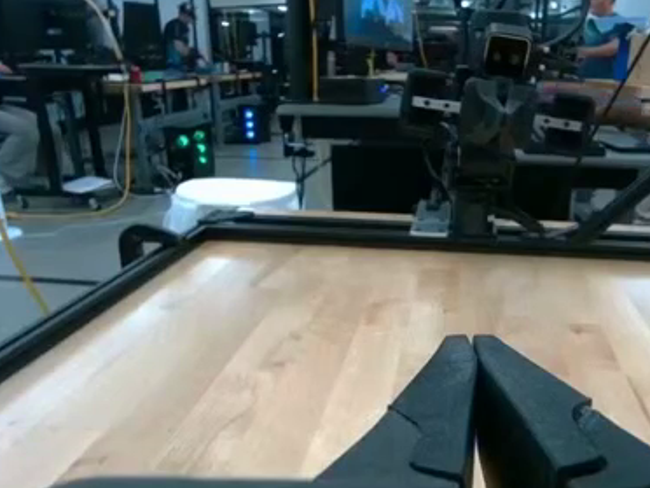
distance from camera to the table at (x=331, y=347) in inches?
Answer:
20.9 inches
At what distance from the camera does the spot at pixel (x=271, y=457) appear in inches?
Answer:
15.2 inches
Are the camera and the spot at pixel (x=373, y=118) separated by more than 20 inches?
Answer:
Yes
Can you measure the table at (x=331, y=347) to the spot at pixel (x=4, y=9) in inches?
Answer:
153.9 inches
